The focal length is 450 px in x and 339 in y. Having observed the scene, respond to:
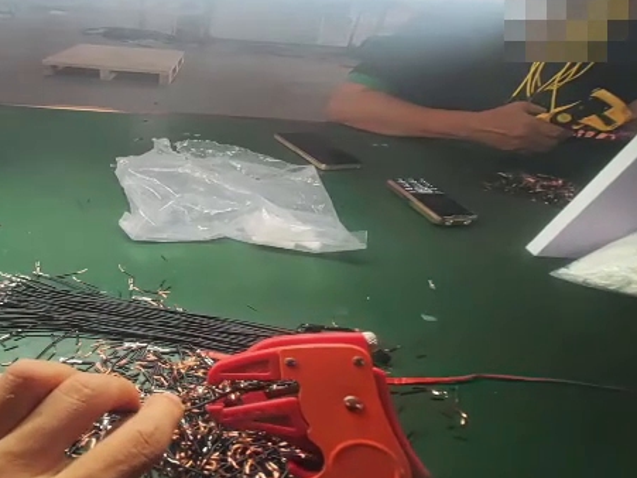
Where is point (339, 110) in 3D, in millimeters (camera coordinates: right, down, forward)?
(34, -333, 914)

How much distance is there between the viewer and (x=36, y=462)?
0.384 ft

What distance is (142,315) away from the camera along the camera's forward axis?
0.338 m

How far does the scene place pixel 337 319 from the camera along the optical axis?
1.345 feet

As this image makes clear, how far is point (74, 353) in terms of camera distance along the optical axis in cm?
29.9

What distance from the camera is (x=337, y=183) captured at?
2.175 feet

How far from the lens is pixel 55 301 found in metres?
0.324

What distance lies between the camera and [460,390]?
378 mm

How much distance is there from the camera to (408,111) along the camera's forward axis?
2.884ft

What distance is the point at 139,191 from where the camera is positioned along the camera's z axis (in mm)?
466

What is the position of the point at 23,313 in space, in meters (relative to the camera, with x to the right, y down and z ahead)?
(-0.229, 0.081, 0.308)

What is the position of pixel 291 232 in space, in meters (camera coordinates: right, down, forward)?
(-0.029, -0.009, 0.478)
